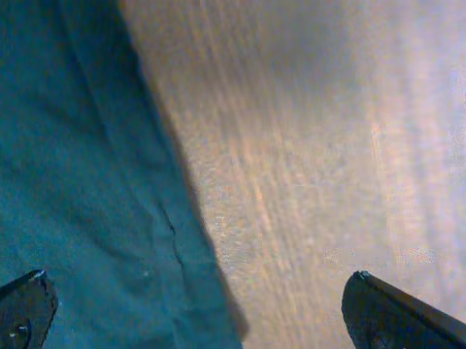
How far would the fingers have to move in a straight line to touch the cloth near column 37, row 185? Right now, the cloth near column 37, row 185 is 0.100 m from the gripper tips.
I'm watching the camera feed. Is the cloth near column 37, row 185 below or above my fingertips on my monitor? The cloth near column 37, row 185 appears above the fingertips in the picture.
